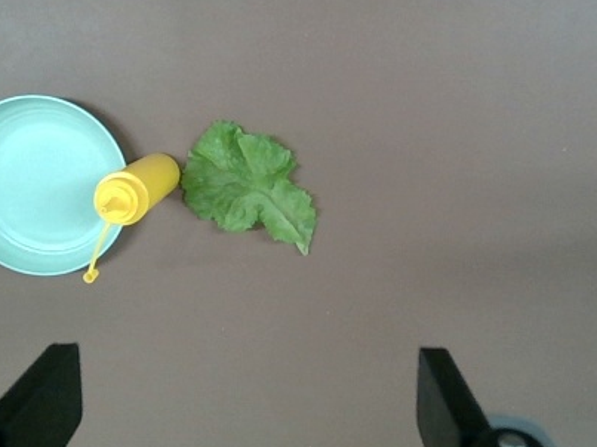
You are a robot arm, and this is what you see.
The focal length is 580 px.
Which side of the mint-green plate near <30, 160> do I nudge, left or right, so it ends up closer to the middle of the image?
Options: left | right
left
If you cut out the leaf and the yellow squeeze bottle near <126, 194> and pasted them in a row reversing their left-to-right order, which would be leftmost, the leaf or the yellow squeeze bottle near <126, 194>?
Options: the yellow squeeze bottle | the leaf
the leaf
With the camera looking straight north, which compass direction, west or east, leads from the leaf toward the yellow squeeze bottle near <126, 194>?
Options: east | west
west
